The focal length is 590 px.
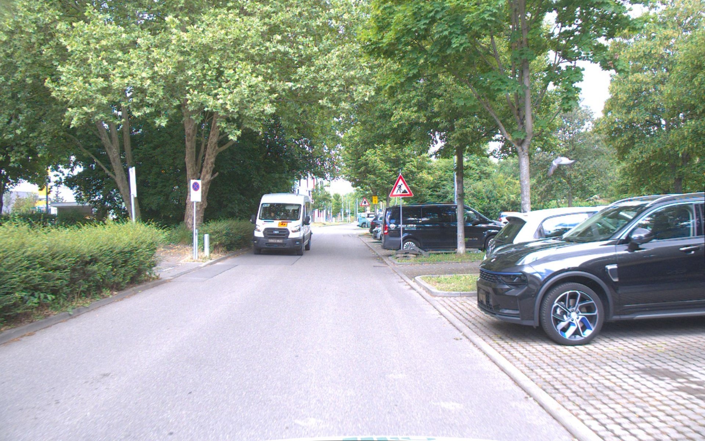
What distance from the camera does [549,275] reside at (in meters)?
6.85

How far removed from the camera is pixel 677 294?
22.6ft

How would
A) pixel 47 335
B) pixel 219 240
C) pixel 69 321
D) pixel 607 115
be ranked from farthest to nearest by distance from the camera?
1. pixel 607 115
2. pixel 219 240
3. pixel 69 321
4. pixel 47 335

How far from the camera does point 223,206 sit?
109 ft

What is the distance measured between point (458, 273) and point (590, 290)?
7496 mm

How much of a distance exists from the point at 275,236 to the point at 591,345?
18065 mm

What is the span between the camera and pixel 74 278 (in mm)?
9279

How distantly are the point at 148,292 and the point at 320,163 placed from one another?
2618 cm

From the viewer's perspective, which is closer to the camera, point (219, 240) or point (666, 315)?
point (666, 315)

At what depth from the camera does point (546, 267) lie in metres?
6.95

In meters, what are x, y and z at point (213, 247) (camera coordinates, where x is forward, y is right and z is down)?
(21.22, -5.20, 1.06)

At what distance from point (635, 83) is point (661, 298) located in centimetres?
3477

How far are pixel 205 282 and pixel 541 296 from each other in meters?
9.06

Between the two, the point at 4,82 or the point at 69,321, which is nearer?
the point at 69,321

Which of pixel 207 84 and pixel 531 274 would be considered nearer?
pixel 531 274

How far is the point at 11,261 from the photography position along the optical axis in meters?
7.18

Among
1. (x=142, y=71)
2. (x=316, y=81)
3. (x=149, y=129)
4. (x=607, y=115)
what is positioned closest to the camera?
(x=142, y=71)

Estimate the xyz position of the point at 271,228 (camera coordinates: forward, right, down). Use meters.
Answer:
(23.62, -3.47, 0.43)

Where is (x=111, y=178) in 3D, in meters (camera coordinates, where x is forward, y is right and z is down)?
(36.06, -15.04, -2.20)

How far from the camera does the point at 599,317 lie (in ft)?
22.7

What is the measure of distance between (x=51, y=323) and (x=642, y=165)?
40.2 m

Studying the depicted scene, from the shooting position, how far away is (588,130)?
35.8 metres

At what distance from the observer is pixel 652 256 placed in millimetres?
6912
